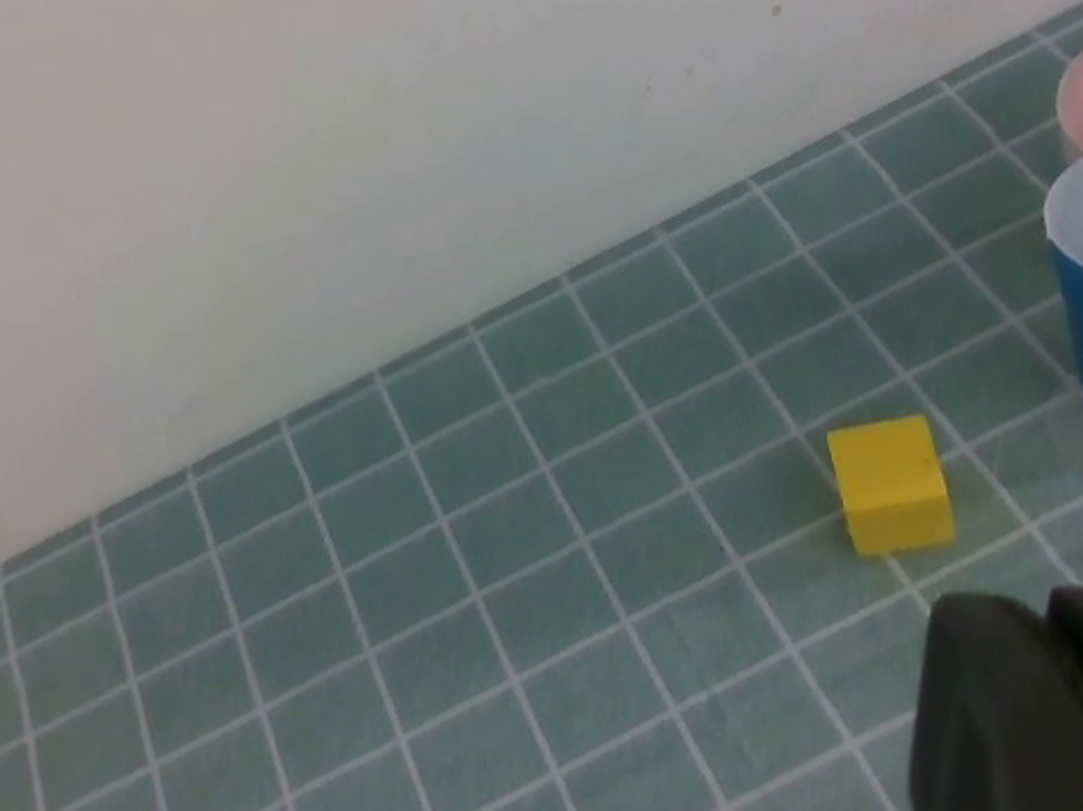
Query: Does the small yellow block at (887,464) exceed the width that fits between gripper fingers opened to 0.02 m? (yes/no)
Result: Yes
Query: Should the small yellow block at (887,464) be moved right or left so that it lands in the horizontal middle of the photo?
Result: left
